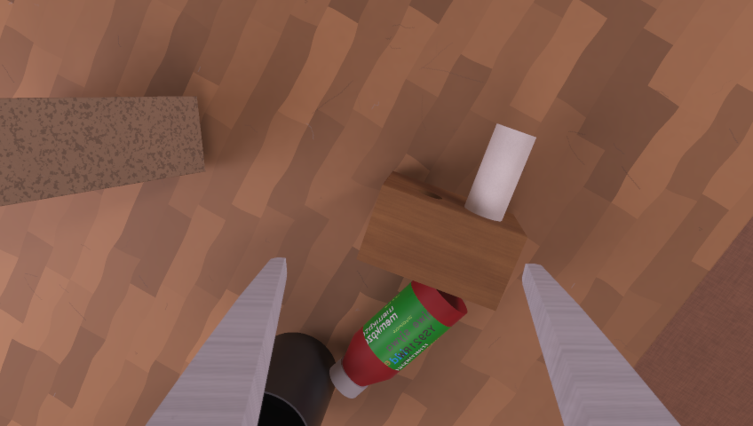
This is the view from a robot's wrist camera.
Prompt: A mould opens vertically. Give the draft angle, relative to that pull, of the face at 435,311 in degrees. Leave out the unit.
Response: 89

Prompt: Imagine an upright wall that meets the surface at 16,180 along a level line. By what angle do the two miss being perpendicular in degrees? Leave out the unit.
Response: 68

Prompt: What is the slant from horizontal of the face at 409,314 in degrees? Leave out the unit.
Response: 27

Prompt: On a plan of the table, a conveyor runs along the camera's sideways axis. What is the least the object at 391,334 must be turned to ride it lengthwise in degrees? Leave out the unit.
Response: 46

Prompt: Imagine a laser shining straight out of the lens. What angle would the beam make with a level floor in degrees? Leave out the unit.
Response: 76

